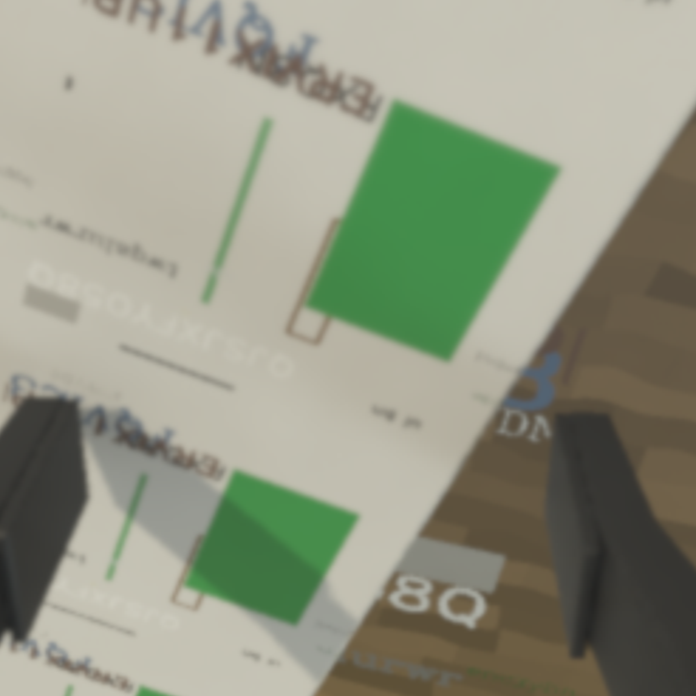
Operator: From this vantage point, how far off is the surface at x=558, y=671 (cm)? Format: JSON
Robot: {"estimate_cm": 30.2}
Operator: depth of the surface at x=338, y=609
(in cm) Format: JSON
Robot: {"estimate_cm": 16.9}
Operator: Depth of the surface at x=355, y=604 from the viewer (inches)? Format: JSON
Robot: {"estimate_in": 6.6}
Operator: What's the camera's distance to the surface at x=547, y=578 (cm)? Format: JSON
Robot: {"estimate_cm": 27.4}
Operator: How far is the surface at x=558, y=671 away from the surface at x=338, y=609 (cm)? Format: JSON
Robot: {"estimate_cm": 15.5}
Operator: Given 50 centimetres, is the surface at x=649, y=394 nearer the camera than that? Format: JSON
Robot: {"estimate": true}
